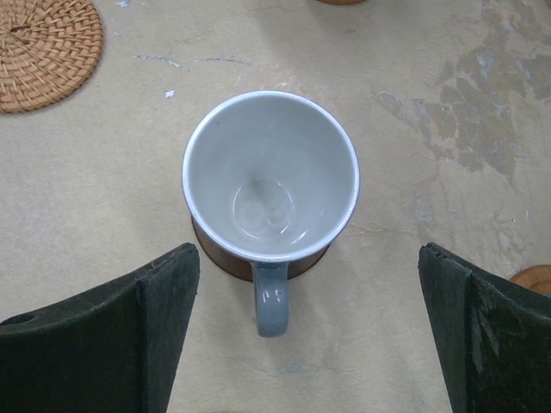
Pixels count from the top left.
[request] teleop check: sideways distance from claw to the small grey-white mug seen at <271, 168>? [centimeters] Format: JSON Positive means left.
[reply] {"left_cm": 2.1}
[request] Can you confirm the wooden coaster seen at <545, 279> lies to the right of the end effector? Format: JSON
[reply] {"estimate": true}
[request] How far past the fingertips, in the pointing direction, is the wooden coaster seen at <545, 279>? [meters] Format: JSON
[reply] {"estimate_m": 0.042}
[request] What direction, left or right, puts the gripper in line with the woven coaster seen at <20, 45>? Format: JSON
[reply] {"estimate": "left"}
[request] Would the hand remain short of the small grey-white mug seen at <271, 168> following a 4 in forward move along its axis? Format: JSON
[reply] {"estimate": false}
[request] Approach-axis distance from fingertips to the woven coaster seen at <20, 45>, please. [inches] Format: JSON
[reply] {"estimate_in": 5.4}
